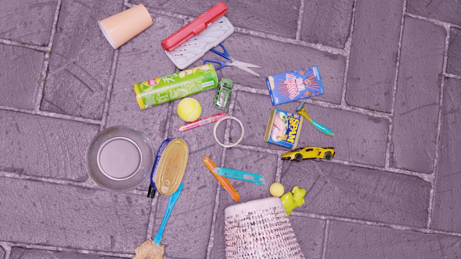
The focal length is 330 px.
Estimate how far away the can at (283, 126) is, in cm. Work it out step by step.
Endpoints: (288, 112), (279, 145)
Physical size: about 9.7 cm
Size in pixels = sqrt((288 - 279)^2 + (145 - 112)^2) = 34 px
Depth = focal length * physical size / size in pixels = 330 * 9.7 / 34 = 94.1 cm
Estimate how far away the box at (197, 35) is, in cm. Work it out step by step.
Endpoints: (164, 49), (227, 6)
Physical size: about 20.8 cm
Size in pixels = sqrt((227 - 164)^2 + (49 - 6)^2) = 76 px
Depth = focal length * physical size / size in pixels = 330 * 20.8 / 76 = 90.3 cm
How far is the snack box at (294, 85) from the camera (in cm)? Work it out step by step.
Endpoints: (269, 92), (321, 79)
Physical size: about 15.5 cm
Size in pixels = sqrt((321 - 269)^2 + (92 - 79)^2) = 54 px
Depth = focal length * physical size / size in pixels = 330 * 15.5 / 54 = 94.7 cm
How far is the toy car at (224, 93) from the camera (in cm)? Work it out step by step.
Endpoints: (227, 78), (218, 109)
Physical size: about 9.0 cm
Size in pixels = sqrt((227 - 218)^2 + (109 - 78)^2) = 32 px
Depth = focal length * physical size / size in pixels = 330 * 9.0 / 32 = 92.8 cm
